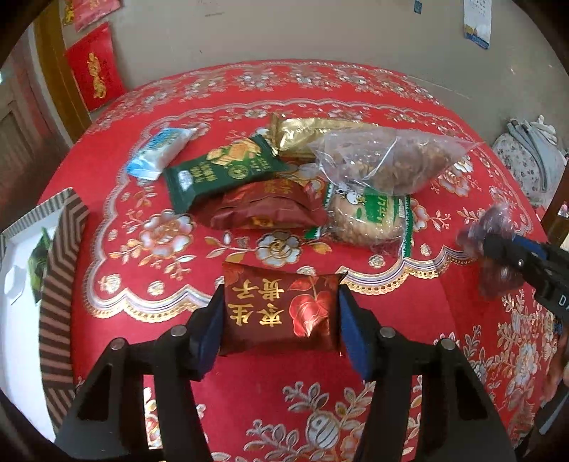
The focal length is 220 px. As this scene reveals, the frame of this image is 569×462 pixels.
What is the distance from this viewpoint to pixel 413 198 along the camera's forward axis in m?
0.174

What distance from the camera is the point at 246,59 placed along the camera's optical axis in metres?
0.423

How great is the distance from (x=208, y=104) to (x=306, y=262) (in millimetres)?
277

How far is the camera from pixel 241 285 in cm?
10.4

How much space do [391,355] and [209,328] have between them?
0.070 metres

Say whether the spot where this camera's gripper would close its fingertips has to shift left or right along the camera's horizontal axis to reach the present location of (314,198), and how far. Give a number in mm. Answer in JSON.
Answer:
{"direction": "right", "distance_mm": 23}

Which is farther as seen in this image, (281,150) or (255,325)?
(281,150)

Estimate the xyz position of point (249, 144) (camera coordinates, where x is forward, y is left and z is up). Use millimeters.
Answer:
(174, 28, 77)

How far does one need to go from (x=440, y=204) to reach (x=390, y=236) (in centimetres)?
10.1

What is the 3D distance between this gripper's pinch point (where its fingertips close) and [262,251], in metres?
0.030

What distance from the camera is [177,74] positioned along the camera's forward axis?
40.1 cm

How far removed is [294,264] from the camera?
139 millimetres

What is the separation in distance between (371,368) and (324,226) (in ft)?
0.295

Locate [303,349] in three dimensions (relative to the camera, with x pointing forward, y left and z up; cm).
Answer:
(9.6, -1.1, -5.6)

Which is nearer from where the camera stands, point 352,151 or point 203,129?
point 352,151

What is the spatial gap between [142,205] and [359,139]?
0.605 feet

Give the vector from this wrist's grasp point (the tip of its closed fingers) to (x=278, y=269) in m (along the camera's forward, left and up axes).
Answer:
(0.007, 0.002, 0.013)

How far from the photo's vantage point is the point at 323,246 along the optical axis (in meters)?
0.147

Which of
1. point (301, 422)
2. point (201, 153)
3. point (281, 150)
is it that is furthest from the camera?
point (201, 153)

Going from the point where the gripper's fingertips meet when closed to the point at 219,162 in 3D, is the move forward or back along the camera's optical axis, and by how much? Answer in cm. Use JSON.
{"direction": "forward", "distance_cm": 2.9}

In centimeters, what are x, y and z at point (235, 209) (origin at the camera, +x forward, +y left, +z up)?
(13.1, 2.8, 1.5)

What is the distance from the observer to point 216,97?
28.3 cm

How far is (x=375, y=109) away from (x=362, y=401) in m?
0.349

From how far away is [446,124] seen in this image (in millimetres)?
279

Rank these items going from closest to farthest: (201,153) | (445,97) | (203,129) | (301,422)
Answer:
(301,422) → (201,153) → (203,129) → (445,97)

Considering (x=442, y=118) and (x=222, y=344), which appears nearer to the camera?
(x=222, y=344)

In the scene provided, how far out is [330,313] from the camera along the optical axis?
0.322ft
